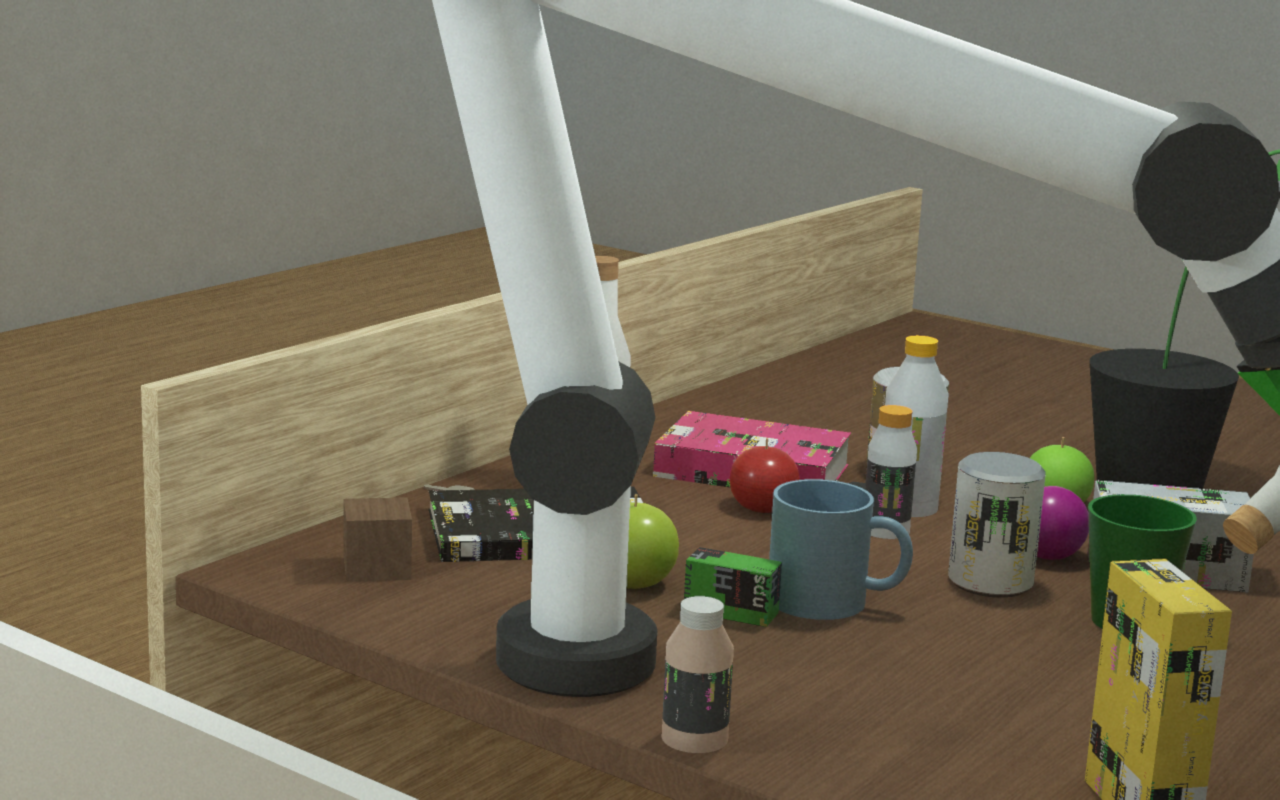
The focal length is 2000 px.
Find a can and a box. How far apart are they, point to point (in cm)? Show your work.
Can: pixel (996, 524), depth ~ 169.4 cm
Box: pixel (736, 584), depth ~ 163.3 cm
Gap across the image ~ 22.8 cm
Depth gap = 169.4 - 163.3 = 6.1 cm
Total distance = sqrt(gap across the image**2 + depth gap**2) = sqrt(22.8**2 + 6.1**2) = 23.6 cm
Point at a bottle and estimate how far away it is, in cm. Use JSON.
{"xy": [892, 468], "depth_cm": 182.3}
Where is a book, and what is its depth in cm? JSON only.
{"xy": [728, 438], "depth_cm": 199.7}
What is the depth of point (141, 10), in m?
4.959
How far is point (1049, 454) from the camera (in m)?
1.917
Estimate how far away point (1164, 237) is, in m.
1.346
